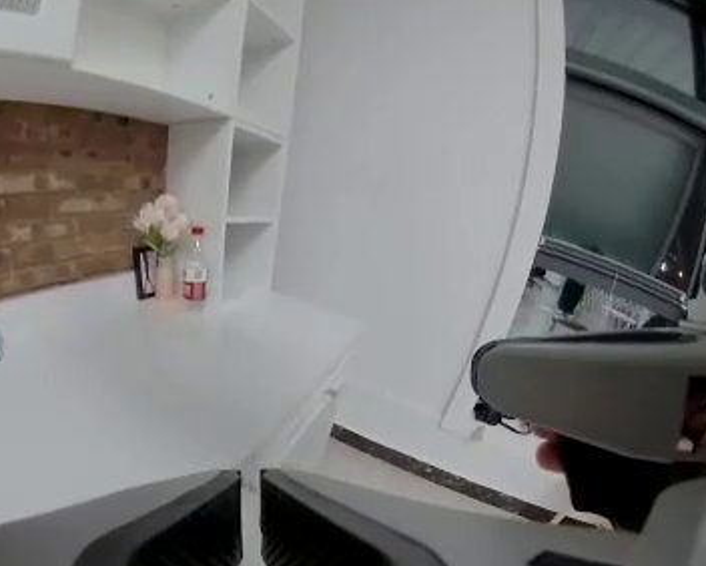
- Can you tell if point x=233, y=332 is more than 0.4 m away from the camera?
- yep
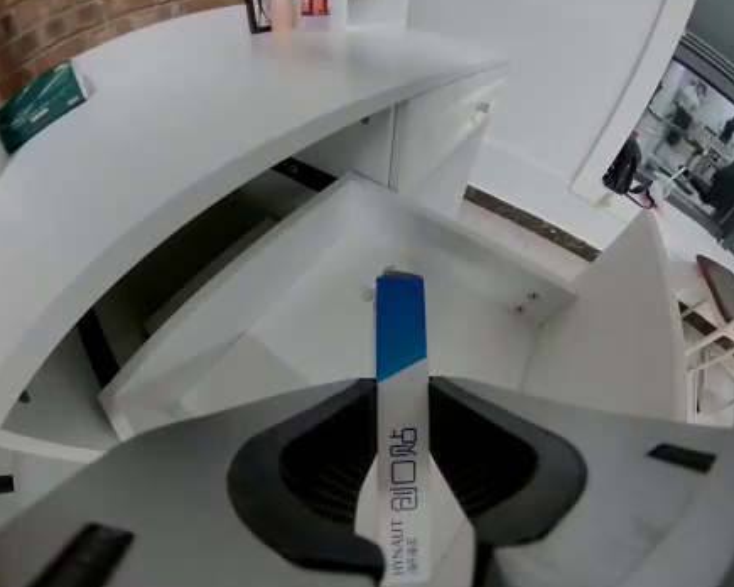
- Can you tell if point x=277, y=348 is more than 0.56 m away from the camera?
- nope
